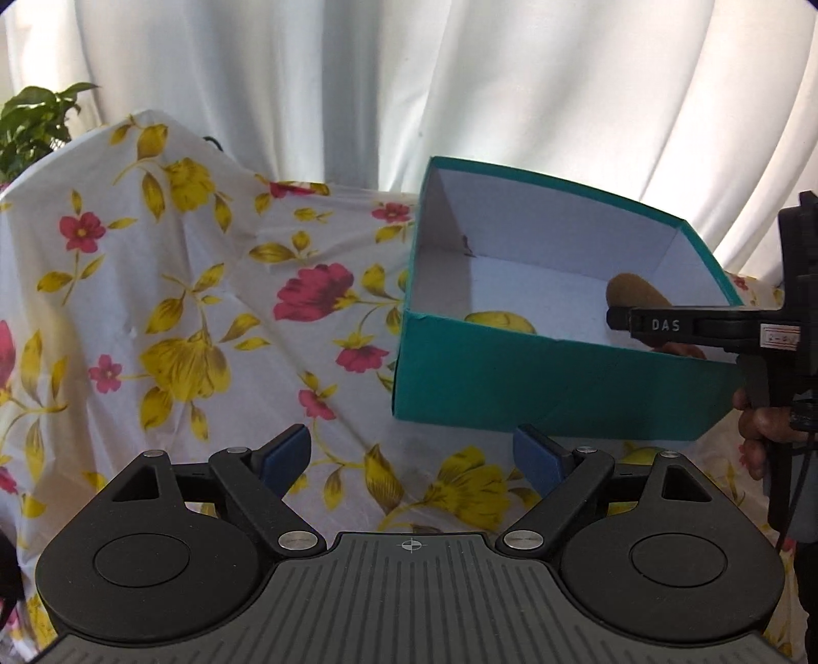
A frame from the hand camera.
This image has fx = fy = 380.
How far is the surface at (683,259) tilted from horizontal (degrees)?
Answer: Around 90°.
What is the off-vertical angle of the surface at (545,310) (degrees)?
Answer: Around 89°.
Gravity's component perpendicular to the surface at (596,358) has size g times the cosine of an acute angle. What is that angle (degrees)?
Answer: Around 90°.
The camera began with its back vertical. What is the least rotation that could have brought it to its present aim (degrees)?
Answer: Around 50°.
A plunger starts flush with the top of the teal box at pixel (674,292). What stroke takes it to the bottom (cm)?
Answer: Around 10.4 cm.
